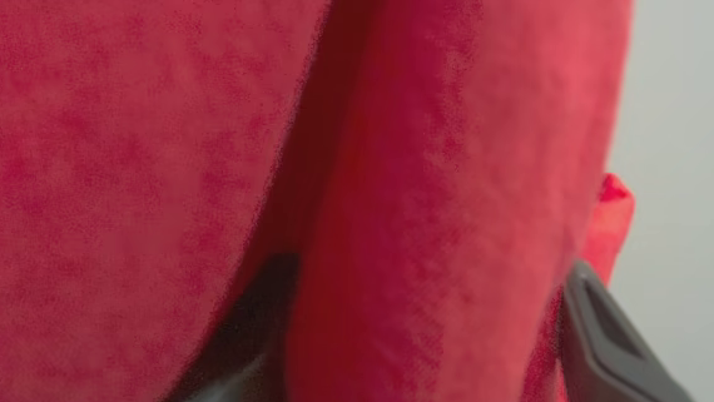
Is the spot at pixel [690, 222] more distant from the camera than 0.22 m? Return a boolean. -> true
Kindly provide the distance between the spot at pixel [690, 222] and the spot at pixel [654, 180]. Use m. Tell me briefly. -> About 0.048 m.
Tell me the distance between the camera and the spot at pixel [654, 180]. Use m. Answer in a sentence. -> Its depth is about 0.510 m.
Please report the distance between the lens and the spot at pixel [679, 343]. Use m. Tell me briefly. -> Depth: 0.539 m.
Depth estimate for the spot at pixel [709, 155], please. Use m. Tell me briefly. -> Approximately 0.488 m.
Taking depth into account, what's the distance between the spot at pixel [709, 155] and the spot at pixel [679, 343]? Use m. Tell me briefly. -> Close to 0.177 m.
